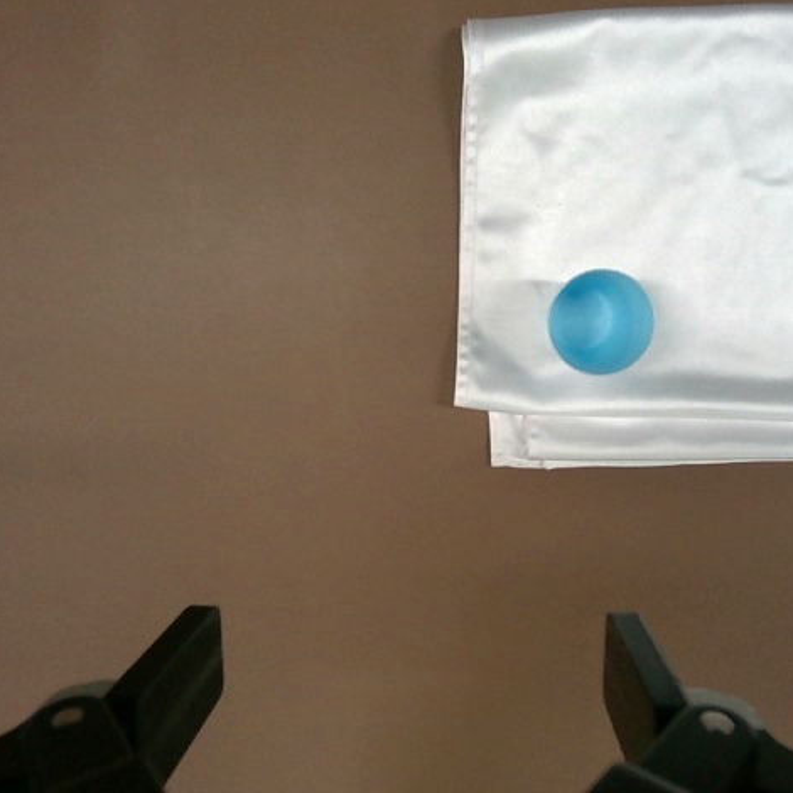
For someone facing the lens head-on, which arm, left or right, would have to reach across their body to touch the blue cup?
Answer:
right
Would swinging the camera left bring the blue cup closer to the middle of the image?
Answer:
no
